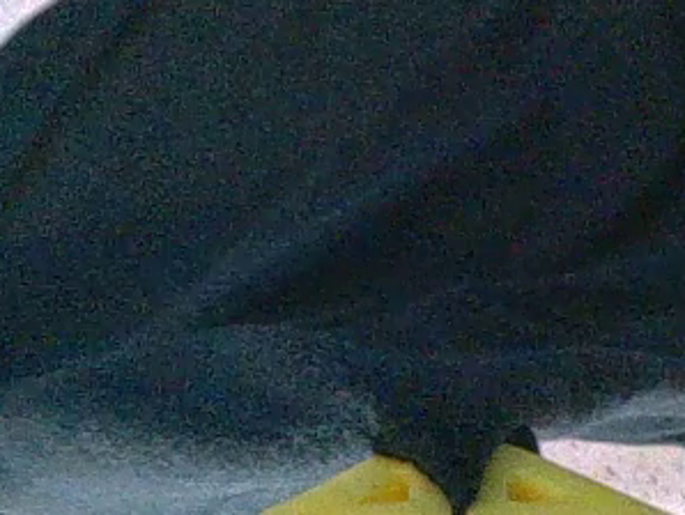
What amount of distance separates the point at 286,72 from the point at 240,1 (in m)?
0.069

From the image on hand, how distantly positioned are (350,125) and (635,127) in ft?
0.507

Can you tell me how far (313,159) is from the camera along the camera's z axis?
1.548ft

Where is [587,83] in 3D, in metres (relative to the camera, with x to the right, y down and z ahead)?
(0.107, -0.076, 0.381)

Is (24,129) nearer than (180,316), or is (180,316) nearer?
(180,316)

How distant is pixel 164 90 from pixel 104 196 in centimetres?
7.5

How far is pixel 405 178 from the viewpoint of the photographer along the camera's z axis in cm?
42.2

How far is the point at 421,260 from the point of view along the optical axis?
416mm

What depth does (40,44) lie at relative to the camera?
64.7 cm

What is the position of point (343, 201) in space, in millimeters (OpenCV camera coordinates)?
(1, -28, 442)

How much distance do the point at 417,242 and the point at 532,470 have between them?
0.337 m

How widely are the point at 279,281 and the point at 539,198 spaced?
0.451 feet

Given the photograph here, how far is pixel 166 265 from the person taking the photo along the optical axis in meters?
0.526

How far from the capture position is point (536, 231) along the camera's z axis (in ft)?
1.255

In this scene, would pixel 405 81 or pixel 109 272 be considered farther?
pixel 109 272

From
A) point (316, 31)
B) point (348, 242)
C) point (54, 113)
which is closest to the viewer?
point (348, 242)

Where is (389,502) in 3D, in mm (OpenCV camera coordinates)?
(4, 21, 80)

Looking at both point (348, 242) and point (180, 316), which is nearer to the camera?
point (348, 242)

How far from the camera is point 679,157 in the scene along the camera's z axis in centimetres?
34.8

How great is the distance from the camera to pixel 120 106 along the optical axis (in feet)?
1.910

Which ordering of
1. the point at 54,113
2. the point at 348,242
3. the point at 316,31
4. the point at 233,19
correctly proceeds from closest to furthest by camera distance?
1. the point at 348,242
2. the point at 316,31
3. the point at 233,19
4. the point at 54,113

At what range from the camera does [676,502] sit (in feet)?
1.099

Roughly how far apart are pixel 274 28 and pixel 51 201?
0.198m
